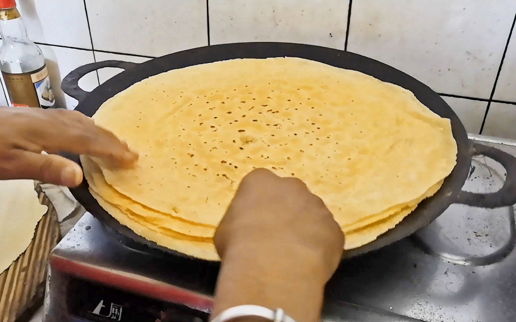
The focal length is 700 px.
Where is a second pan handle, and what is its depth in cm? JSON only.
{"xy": [84, 70], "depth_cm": 77.2}
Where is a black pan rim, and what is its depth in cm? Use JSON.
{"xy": [313, 54], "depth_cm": 82.5}
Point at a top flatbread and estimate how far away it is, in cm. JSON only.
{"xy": [276, 135], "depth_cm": 70.0}
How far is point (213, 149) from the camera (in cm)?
68.1
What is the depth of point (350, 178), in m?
0.648
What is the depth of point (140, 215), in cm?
60.8
